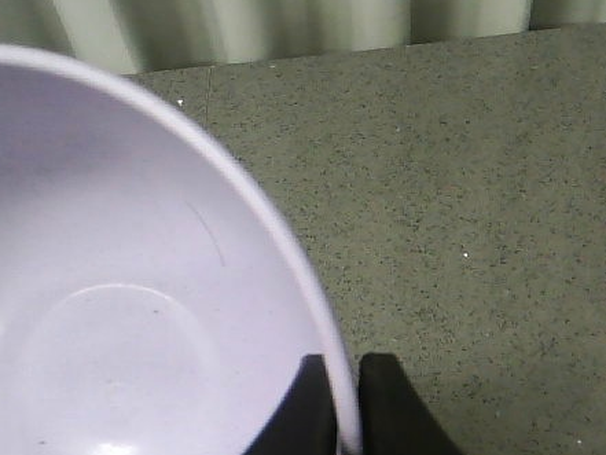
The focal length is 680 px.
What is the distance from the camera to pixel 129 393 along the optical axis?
0.168 metres

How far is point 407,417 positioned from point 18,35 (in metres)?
0.680

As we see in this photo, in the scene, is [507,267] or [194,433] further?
[507,267]

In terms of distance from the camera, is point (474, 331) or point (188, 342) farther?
point (474, 331)

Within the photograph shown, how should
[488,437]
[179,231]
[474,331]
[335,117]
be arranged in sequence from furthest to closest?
1. [335,117]
2. [474,331]
3. [488,437]
4. [179,231]

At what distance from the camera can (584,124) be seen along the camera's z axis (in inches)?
21.86

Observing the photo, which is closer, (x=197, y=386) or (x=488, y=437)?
(x=197, y=386)

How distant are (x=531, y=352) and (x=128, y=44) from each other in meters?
0.449

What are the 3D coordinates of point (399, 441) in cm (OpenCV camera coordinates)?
(1.2, 2.7, 8.6)

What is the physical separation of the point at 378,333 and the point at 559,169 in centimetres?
20.6

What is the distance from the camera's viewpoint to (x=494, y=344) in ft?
1.433

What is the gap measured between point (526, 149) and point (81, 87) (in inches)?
18.69

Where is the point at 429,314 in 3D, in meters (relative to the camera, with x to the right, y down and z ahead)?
(0.085, 0.059, 0.457)

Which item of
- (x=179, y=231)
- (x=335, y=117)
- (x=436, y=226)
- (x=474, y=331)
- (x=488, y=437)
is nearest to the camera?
(x=179, y=231)

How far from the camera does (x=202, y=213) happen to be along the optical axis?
0.486 feet

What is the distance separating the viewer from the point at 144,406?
0.550 feet

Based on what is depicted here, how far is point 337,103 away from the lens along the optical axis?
2.003 feet

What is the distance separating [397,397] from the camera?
98 mm

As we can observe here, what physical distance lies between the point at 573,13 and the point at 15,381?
648 mm

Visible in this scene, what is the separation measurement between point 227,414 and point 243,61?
0.550 metres

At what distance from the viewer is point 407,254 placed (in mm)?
491

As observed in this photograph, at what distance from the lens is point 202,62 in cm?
68.4

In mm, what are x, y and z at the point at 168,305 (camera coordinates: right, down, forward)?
(-32, 19, 165)
